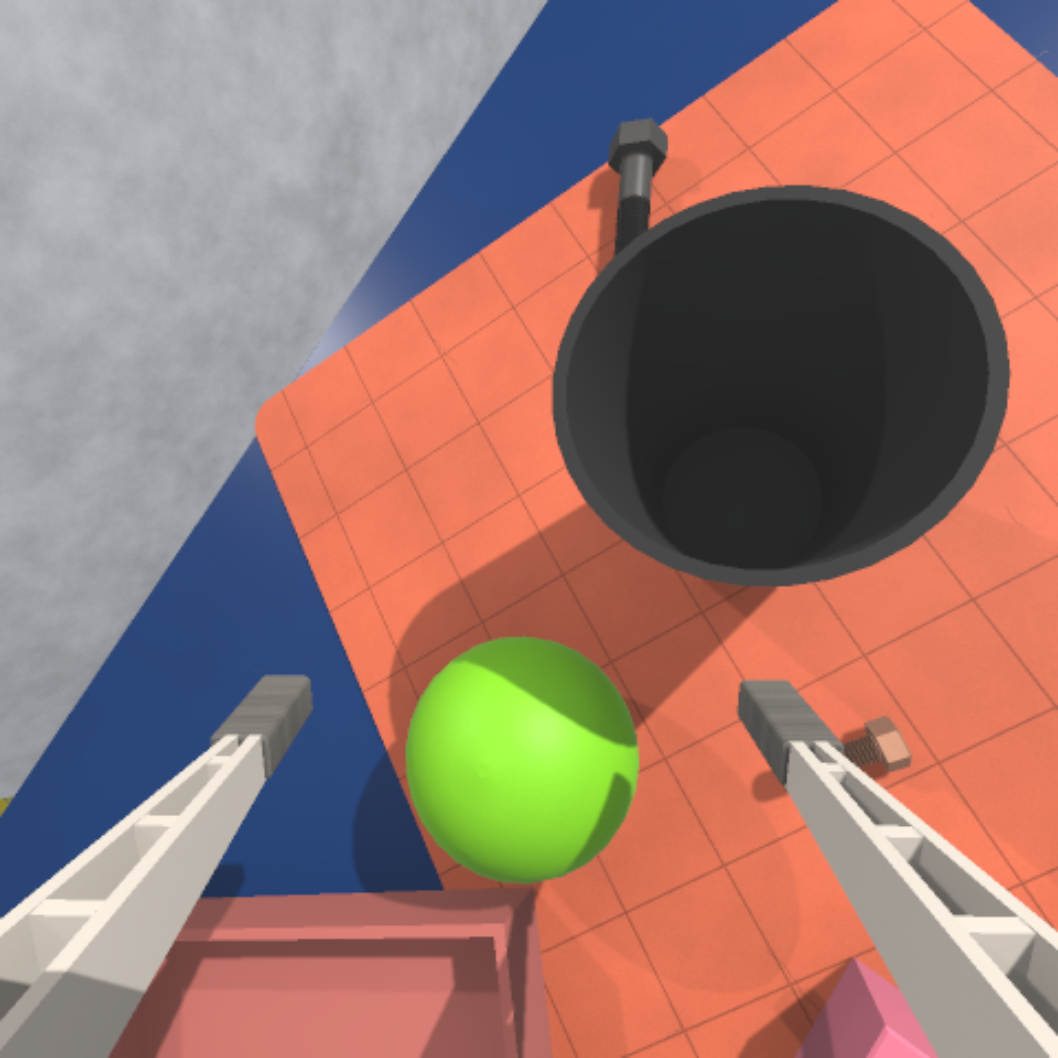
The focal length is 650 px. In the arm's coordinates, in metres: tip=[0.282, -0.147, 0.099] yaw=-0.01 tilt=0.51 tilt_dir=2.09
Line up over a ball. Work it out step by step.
Ball: at (521, 759)
Where the gripper would land: (568, 687)
Gap right in the picture ≈ -0.010 m
Gap up in the picture ≈ -0.017 m
Picture right, in the arm's axes = (cos(yaw), sin(yaw)) = (cos(-0.01), sin(-0.01)) = (1.000, -0.010)
Picture up, in the arm's axes = (-sin(yaw), cos(yaw)) = (0.010, 1.000)
Move = gap right × picture right + gap up × picture up = -0.010 × (1.000, -0.010) + (-0.017) × (0.010, 1.000) = (-0.010, -0.017) m
New position = tip + move = (0.282, -0.147) + (-0.010, -0.017) = (0.272, -0.164) m
Length of the move = √((-0.010)² + (-0.017)²) = 0.01972 m
Lined up to begin with (within 0.02 m)? 0.01972 < 0.02, so yes
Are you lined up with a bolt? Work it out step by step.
Bolt: at (880, 746)
Where the gripper would land: (568, 687)
Gap right in the picture ≈ 0.079 m
Gap up in the picture ≈ -0.016 m
Picture right, in the arm's axes = (cos(yaw), sin(yaw)) = (cos(-0.01), sin(-0.01)) = (1.000, -0.010)
Picture up, in the arm's axes = (-sin(yaw), cos(yaw)) = (0.010, 1.000)
Move = gap right × picture right + gap up × picture up = 0.079 × (1.000, -0.010) + (-0.016) × (0.010, 1.000) = (0.079, -0.017) m
New position = tip + move = (0.282, -0.147) + (0.079, -0.017) = (0.361, -0.164) m
Length of the move = √(0.079² + (-0.017)²) = 0.081 m
Lined up (within 0.02 m)? 0.081 ≥ 0.02, so no
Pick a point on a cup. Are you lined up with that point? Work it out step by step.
Cup: at (781, 386)
Where the gripper would land: (568, 687)
Gap right in the picture ≈ 0.059 m
Gap up in the picture ≈ 0.084 m
Picture right, in the arm's axes = (cos(yaw), sin(yaw)) = (cos(-0.01), sin(-0.01)) = (1.000, -0.010)
Picture up, in the arm's axes = (-sin(yaw), cos(yaw)) = (0.010, 1.000)
Move = gap right × picture right + gap up × picture up = 0.059 × (1.000, -0.010) + 0.084 × (0.010, 1.000) = (0.060, 0.083) m
New position = tip + move = (0.282, -0.147) + (0.060, 0.083) = (0.342, -0.064) m
Length of the move = √(0.060² + 0.083²) = 0.102 m
Lined up (within 0.02 m)? 0.102 ≥ 0.02, so no
